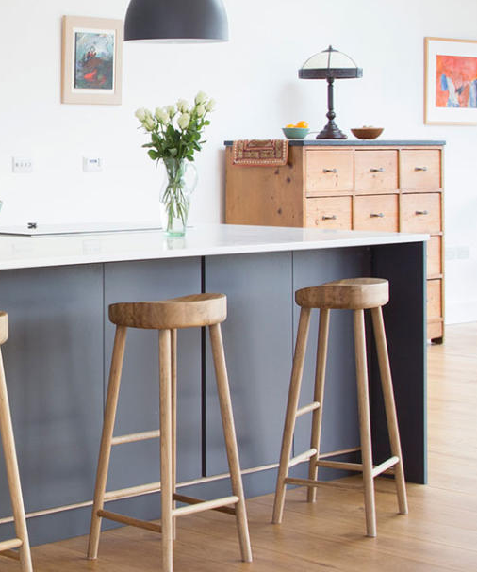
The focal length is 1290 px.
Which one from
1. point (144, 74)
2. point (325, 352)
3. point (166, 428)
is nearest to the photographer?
point (166, 428)

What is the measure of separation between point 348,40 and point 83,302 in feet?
15.5

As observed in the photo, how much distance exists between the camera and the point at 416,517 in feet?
14.0

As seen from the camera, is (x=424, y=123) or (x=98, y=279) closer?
(x=98, y=279)

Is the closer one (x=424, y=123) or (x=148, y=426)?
(x=148, y=426)

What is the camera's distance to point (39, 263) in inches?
142

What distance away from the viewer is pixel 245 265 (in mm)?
4450

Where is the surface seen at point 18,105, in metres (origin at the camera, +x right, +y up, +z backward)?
(-1.11, 0.91, -6.45)

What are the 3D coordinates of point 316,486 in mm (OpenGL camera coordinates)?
(261, -675, -4368)

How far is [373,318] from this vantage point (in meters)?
4.23

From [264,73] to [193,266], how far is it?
369 cm

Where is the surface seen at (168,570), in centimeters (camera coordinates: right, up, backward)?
(-19, -79, -357)

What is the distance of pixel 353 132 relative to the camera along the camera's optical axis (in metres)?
7.96

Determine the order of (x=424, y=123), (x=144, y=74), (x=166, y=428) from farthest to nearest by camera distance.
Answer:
1. (x=424, y=123)
2. (x=144, y=74)
3. (x=166, y=428)

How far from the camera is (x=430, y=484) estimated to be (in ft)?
15.5

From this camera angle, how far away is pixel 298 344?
13.4 ft

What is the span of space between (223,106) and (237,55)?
0.32m

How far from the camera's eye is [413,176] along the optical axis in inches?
320

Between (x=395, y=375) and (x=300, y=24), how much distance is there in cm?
366

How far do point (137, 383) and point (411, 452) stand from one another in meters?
1.19

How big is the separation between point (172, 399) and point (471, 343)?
494 cm

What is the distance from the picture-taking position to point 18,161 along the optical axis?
6459 millimetres

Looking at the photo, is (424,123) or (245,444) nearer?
(245,444)
